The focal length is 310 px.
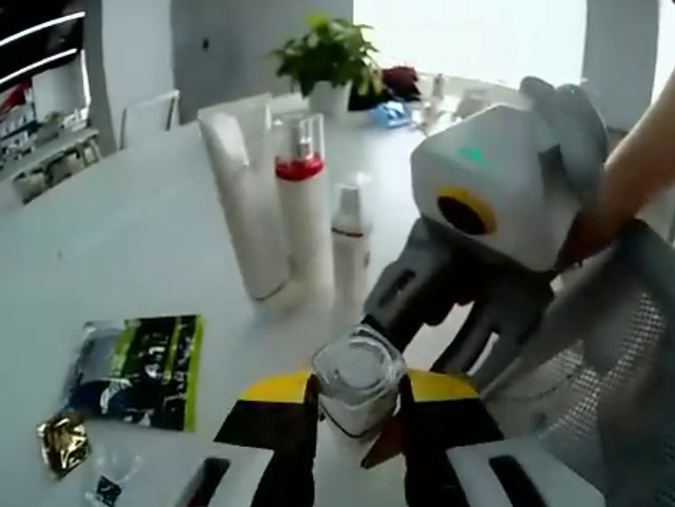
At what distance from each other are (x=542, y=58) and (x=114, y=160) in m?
2.449

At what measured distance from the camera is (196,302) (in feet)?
0.938

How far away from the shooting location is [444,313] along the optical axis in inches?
7.22

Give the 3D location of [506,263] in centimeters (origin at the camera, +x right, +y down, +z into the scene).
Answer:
(8.0, 0.5, 12.9)

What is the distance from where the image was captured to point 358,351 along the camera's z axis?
0.363 feet

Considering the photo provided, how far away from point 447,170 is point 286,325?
0.207 m

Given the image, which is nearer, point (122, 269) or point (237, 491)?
point (237, 491)

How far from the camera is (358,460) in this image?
16.8 centimetres

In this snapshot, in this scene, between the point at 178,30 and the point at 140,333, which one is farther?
the point at 178,30

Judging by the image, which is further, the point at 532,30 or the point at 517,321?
the point at 532,30

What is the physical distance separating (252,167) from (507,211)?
0.522 ft

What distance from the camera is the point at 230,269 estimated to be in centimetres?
32.9

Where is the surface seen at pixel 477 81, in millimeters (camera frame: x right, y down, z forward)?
(974, -1202, 1716)

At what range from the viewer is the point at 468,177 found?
97 mm

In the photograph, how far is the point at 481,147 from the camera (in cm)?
9.5

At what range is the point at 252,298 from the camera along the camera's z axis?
24.9cm

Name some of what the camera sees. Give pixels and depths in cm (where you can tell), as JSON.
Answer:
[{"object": "red-banded bottle", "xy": [303, 217], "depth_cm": 24.7}, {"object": "smaller white bottle", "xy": [351, 239], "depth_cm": 23.6}, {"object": "gold wrapper", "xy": [62, 443]}, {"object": "clear-capped bottle", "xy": [358, 381]}, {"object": "tall white tube", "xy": [241, 208], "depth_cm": 19.5}, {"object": "white bench", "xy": [89, 264], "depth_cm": 33.2}]

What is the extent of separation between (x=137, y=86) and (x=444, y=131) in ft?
9.342
